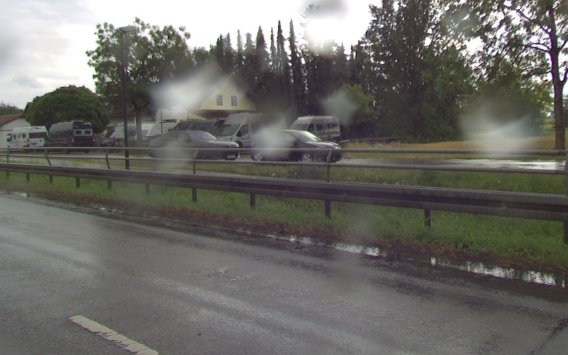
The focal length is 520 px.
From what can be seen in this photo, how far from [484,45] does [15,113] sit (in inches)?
2933

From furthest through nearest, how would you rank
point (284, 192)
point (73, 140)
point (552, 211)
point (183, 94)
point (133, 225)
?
1. point (73, 140)
2. point (183, 94)
3. point (133, 225)
4. point (284, 192)
5. point (552, 211)

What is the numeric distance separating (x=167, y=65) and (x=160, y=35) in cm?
236

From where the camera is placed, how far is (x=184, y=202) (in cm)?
1186

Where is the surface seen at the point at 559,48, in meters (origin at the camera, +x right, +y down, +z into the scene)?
(11.74, -5.33, 21.12)

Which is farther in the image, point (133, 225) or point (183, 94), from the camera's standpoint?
point (183, 94)

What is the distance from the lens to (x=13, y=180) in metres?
19.5

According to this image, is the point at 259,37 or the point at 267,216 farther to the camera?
the point at 259,37

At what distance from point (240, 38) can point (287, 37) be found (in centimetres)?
1047

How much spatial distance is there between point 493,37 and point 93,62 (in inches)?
1072

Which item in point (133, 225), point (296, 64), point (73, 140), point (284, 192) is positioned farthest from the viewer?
point (296, 64)

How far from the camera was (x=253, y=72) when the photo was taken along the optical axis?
70.2m

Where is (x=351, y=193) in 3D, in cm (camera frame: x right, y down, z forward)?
(111, 25, 841)

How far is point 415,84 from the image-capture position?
116ft

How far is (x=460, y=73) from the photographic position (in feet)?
71.0

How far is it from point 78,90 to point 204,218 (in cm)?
5440

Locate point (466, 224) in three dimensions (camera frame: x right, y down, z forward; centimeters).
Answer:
(290, 72, 816)

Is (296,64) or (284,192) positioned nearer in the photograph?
(284,192)

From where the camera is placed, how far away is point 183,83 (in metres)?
39.1

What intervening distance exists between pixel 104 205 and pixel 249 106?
4959 cm

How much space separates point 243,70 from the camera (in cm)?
7141

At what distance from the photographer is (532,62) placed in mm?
21652

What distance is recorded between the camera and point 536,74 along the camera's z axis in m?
21.7
